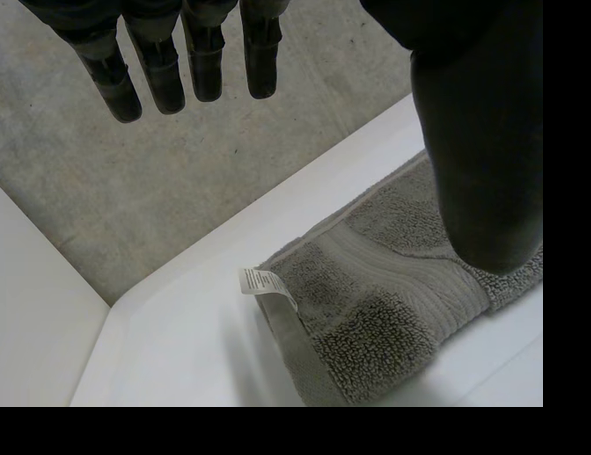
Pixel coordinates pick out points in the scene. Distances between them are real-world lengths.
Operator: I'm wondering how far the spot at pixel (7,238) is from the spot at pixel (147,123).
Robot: A string stretched from the spot at pixel (147,123) to the spot at pixel (7,238) would measure 27.4 cm.
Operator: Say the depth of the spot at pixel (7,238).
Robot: The spot at pixel (7,238) is at a depth of 48.7 cm.
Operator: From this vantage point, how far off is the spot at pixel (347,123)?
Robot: From the lens, the spot at pixel (347,123) is about 69.8 cm away.
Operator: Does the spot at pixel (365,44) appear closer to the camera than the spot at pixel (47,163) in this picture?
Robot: no
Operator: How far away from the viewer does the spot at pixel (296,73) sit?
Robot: The distance from the camera to the spot at pixel (296,73) is 65.4 cm.
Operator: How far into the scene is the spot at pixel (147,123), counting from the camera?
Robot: Looking through the camera, the spot at pixel (147,123) is about 60.4 cm away.
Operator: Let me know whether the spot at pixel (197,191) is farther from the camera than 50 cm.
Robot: yes
